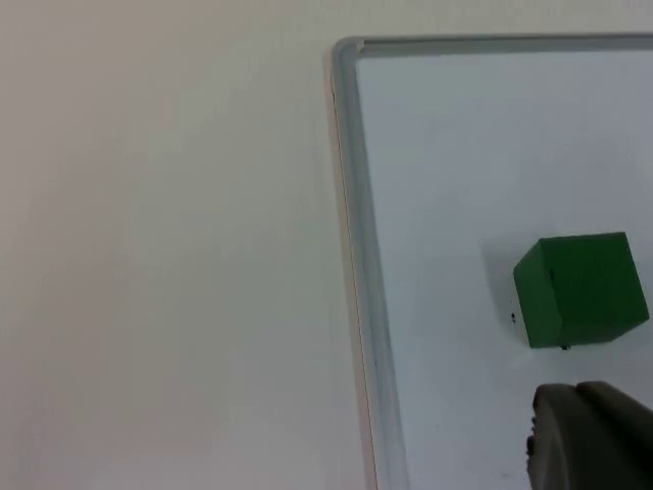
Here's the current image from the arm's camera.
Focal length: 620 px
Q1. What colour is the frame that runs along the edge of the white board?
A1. Grey

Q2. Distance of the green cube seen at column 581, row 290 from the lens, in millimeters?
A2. Seen from the camera, the green cube seen at column 581, row 290 lies at a depth of 327 mm.

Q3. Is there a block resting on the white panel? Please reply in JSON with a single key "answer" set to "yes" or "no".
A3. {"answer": "yes"}

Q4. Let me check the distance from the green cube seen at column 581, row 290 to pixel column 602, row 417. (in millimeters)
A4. Taking depth into account, the green cube seen at column 581, row 290 and pixel column 602, row 417 are 241 mm apart.

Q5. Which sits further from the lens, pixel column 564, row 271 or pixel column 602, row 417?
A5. Measured from the camera, the farther of pixel column 602, row 417 and pixel column 564, row 271 is pixel column 564, row 271.

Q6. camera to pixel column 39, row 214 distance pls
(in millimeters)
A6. The depth at pixel column 39, row 214 is 388 mm.

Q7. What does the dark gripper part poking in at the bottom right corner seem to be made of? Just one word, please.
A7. Plastic

